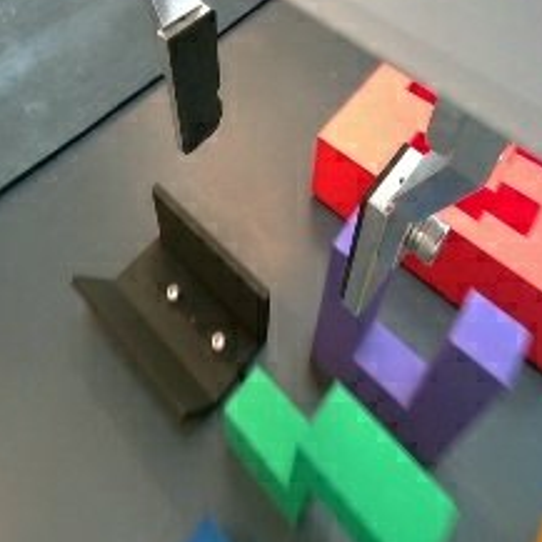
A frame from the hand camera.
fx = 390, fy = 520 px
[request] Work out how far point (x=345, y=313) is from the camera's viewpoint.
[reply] Around 243 mm.
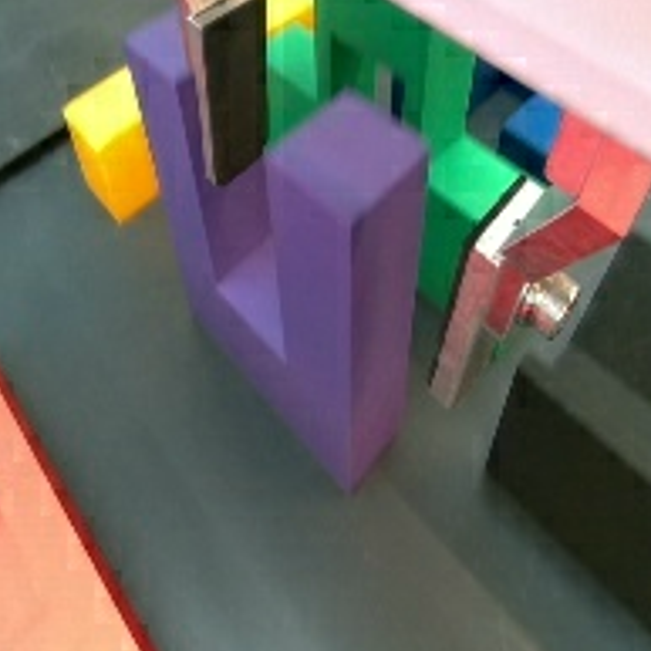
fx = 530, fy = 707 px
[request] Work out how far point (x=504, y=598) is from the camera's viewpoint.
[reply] Around 177 mm.
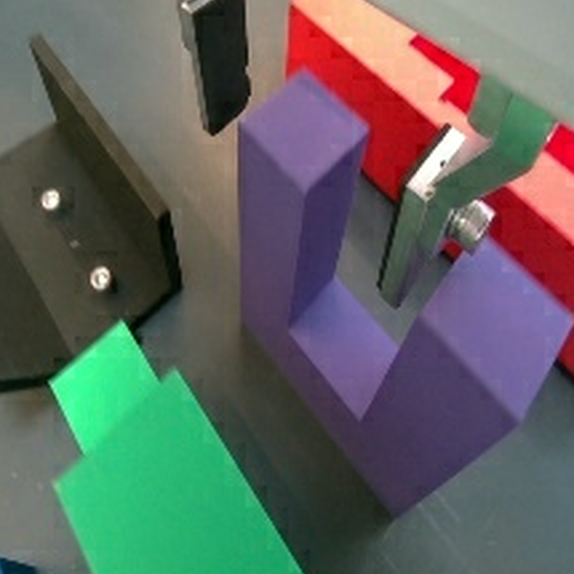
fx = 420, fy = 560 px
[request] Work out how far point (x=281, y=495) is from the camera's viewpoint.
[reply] Around 182 mm.
